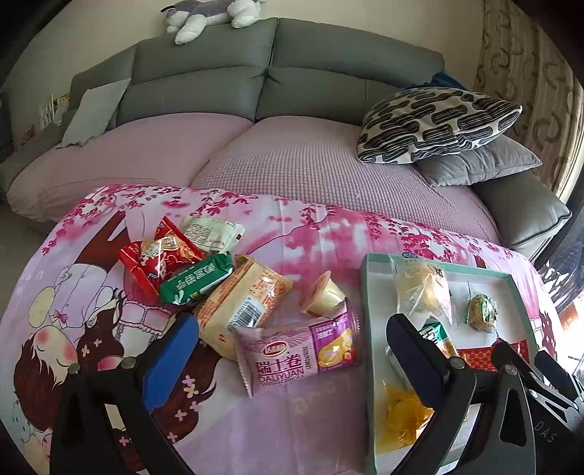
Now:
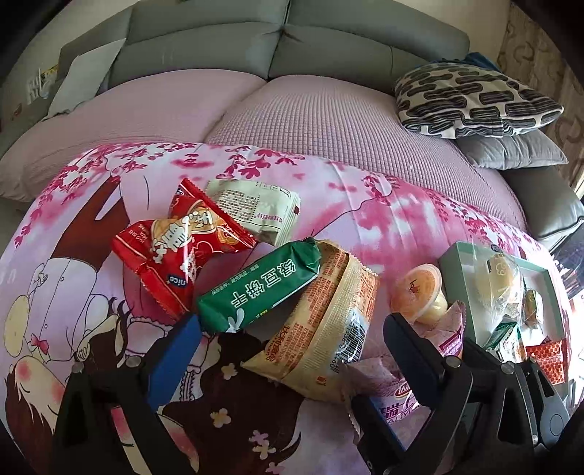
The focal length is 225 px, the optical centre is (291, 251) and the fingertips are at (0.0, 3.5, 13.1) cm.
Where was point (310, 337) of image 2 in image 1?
[216, 308]
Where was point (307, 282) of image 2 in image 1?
[223, 278]
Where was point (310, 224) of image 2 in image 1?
[246, 246]
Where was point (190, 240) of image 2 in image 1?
[162, 253]
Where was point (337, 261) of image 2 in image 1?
[244, 266]
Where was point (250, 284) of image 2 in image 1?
[187, 276]
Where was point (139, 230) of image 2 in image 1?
[134, 246]
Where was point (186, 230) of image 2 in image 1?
[159, 247]
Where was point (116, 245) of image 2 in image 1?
[121, 255]
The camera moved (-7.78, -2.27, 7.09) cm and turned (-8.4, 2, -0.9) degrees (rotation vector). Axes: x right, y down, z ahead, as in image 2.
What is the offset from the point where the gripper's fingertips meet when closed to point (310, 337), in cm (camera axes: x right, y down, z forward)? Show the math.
Match in image 1: (216, 308)
Lens distortion: too large to triangulate
Depth ≈ 10.8 cm
Right of the camera ≈ 1.0 cm
Down from the camera ≈ 4.3 cm
Offset = (right, down, depth) − fingertips = (1.0, 4.3, 10.8) − (0.0, 3.5, 13.1) = (1.0, 0.8, -2.3) cm
Would closing now pinch that exact spot? yes
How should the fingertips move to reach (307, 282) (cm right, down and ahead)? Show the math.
Match in image 1: (223, 278)
Lens distortion: small
With the camera's turn undone = (223, 278) rotated by (8.4, -2, 0.9) degrees = (215, 244)
Shift in x = 215 − 307 = -92 px
Pixels from centre = 215 − 291 = -76 px
Depth = (focal length × move right − pixels from centre × move ahead) ÷ shift = (225 × (-7.78) − (-76) × 7.09) ÷ (-92) = (-1750.5 − (-538.84)) ÷ (-92) = -1211.66 ÷ (-92) = 13.2 cm
Right of the camera = (x − centre x) × depth ÷ focal length = (307 − 291) × 13.2 ÷ 225 = 0.9 cm
Down from the camera = (y − centre y) × depth ÷ focal length = (282 − 251) × 13.2 ÷ 225 = 1.8 cm
Offset = (right, down, depth) − fingertips = (0.9, 1.8, 13.2) − (0.0, 3.5, 13.1) = (0.9, -1.7, 0.1) cm
Would closing now pinch that exact spot? maybe
